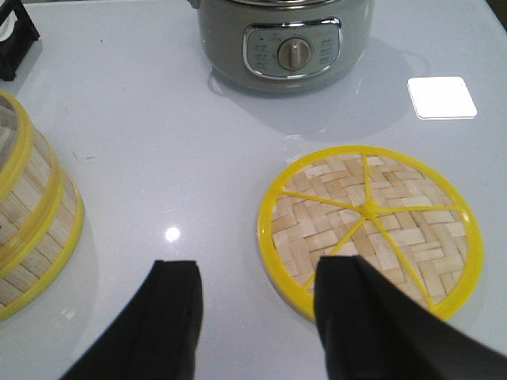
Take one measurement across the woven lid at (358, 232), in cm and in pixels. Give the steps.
Actual size: about 22.2 cm
Opposite edges: (257, 233), (480, 232)
Apparent size = sqrt((480 - 257)^2 + (233 - 232)^2) = 223 px
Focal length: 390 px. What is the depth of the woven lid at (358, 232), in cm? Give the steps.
Depth = focal length * actual size / apparent size = 390 * 22.2 / 223 = 38.8 cm
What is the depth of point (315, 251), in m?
0.375
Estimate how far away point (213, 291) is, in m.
0.388
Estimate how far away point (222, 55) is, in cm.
52.2
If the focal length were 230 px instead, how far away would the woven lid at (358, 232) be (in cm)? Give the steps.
Depth = focal length * actual size / apparent size = 230 * 22.2 / 223 = 22.9 cm
